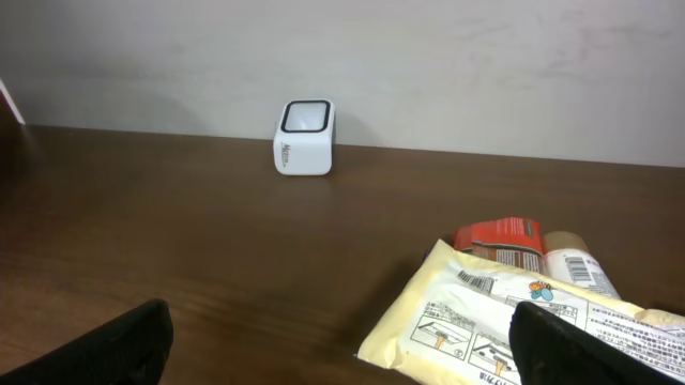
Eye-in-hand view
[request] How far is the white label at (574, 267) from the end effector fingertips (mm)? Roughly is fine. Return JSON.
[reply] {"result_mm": 264}
